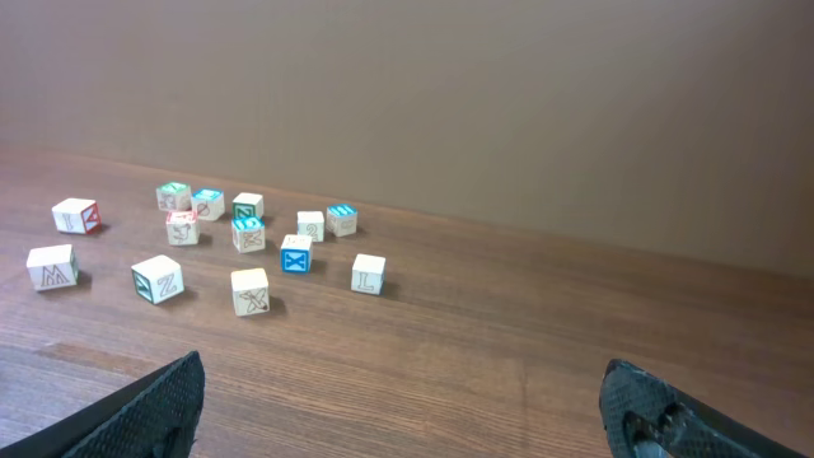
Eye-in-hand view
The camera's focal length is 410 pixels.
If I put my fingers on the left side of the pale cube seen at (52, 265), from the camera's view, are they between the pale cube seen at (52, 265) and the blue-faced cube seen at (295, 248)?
No
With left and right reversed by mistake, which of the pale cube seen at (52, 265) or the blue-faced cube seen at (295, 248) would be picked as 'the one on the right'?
The pale cube
